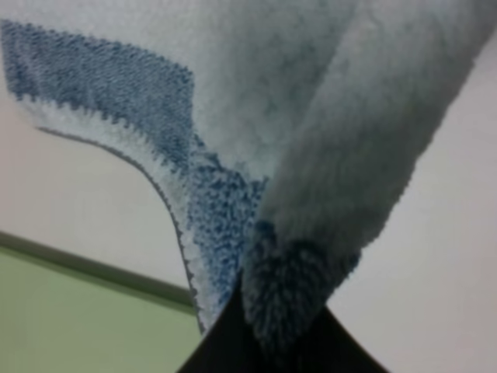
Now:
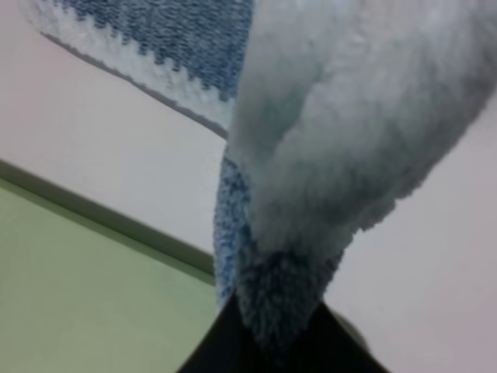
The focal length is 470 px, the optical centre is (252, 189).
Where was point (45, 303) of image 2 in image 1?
[70, 339]
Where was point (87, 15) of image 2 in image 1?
[63, 102]
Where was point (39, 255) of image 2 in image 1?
[59, 298]
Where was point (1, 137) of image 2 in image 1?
[16, 205]
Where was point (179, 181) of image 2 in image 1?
[153, 218]
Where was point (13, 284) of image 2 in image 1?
[43, 326]
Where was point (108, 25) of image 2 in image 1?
[79, 107]
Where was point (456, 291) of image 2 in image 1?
[378, 276]
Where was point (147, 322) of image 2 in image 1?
[151, 343]
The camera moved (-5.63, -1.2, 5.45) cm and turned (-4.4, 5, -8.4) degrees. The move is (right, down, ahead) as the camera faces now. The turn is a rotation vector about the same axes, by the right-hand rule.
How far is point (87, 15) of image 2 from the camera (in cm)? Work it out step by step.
Same point in image 1: (63, 102)
Lens distortion: small
With the camera's turn undone = (63, 102) rotated by (4.4, -5, 8.4) degrees = (28, 28)
Disparity in x = 28 − 87 = -59 px
Pixels from centre = 28 − 252 = -224 px
Depth = (focal length × move right − pixels from centre × move ahead) / disparity = (470 × (-5.63) − (-224) × 5.45) / (-59) = (-2646.1 − (-1220.8)) / (-59) = -1425.3 / (-59) = 24.2 cm
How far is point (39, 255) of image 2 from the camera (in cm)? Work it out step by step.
Same point in image 1: (59, 298)
Lens distortion: small
With the camera's turn undone = (59, 298) rotated by (4.4, -5, 8.4) degrees = (0, 231)
Disparity in x = 0 − 39 = -39 px
Pixels from centre = 0 − 252 = -252 px
Depth = (focal length × move right − pixels from centre × move ahead) / disparity = (470 × (-5.63) − (-252) × 5.45) / (-39) = (-2646.1 − (-1373.4)) / (-39) = -1272.7 / (-39) = 32.6 cm
